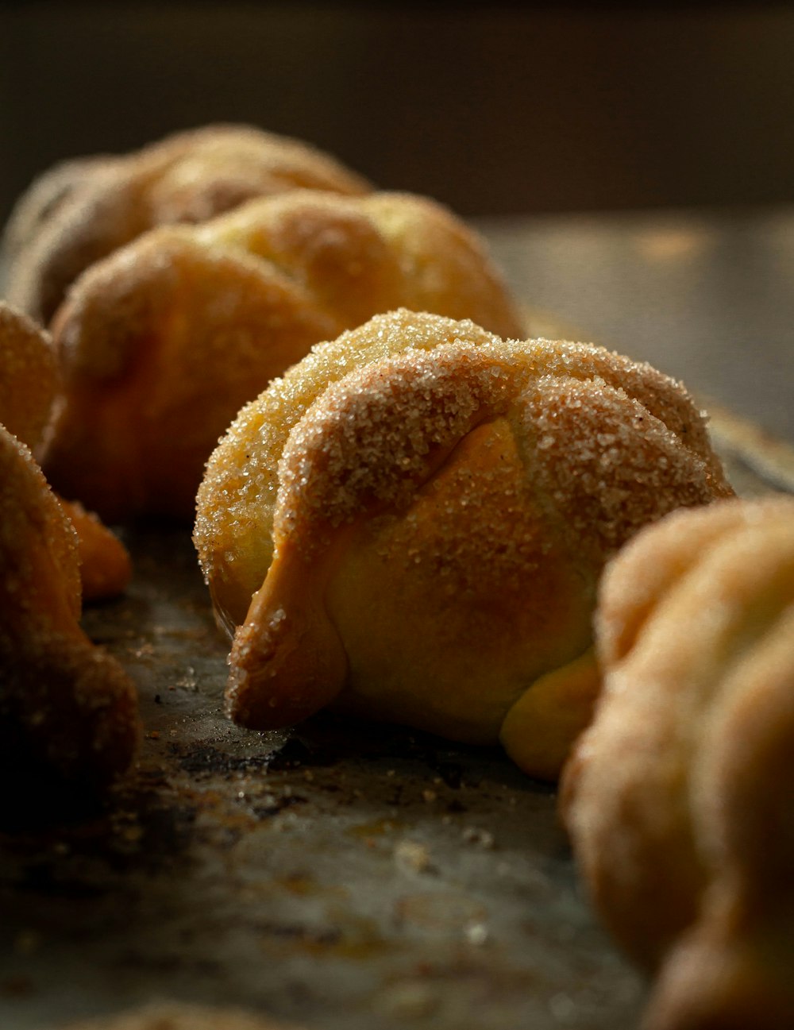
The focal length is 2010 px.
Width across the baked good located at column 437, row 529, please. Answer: 0.095 meters.
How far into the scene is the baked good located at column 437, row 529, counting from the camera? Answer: 0.370 meters.
